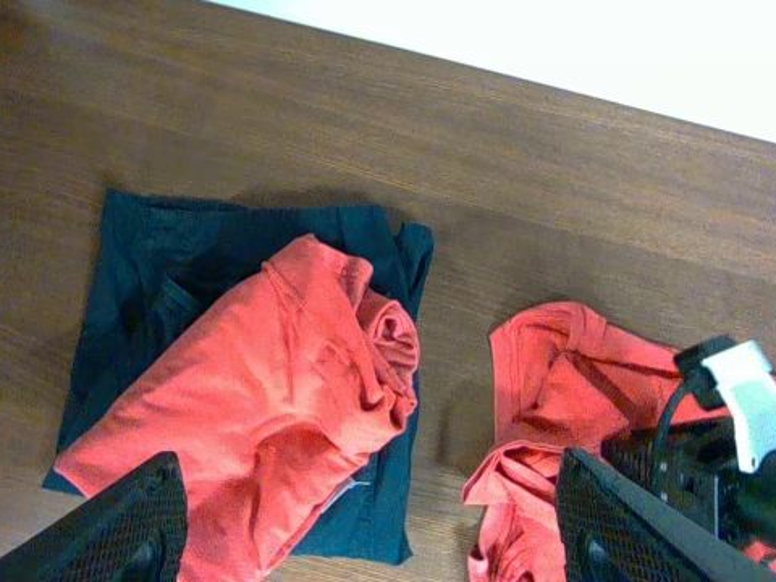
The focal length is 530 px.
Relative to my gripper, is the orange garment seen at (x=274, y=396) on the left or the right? left
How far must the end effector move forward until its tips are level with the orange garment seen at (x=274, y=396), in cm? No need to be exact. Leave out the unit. 25
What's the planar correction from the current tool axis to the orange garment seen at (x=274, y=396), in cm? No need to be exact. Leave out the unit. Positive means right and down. [-7, 17]
